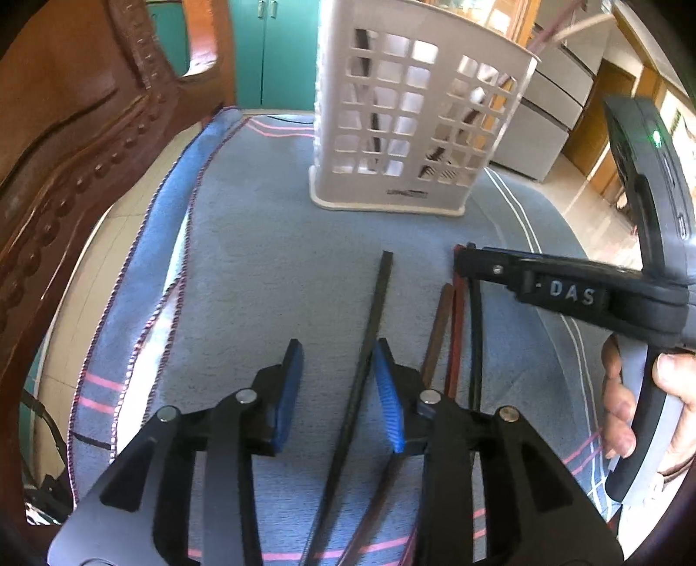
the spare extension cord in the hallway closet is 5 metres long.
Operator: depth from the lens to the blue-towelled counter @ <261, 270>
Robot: 15.0 cm.
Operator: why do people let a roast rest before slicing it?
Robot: resting helps the meat hold onto its juices so it stays moist when you cut it.
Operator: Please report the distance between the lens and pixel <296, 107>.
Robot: 121.0 cm.
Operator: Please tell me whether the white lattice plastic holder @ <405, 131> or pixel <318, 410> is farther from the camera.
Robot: The white lattice plastic holder @ <405, 131>.
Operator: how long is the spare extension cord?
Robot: 5 metres
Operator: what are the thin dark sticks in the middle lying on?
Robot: a blue-grey cloth
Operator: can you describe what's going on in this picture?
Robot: a gripper with blue-tipped fingers is pointed at a table covered with a blue-grey cloth, where several thin dark sticks lie near a white plastic basket. on the right, a hand is holding another black gripper device marked das. there's a carved wooden chair on the left and teal cupboards in the background.
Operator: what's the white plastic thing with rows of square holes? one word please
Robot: basket
